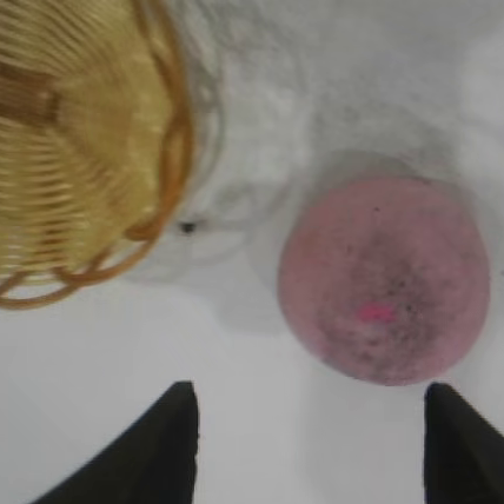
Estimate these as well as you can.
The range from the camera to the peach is 15.7 centimeters.
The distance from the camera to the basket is 19.1 centimeters.
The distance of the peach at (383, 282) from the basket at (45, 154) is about 11.5 centimeters.
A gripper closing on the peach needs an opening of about 6.1 centimeters.
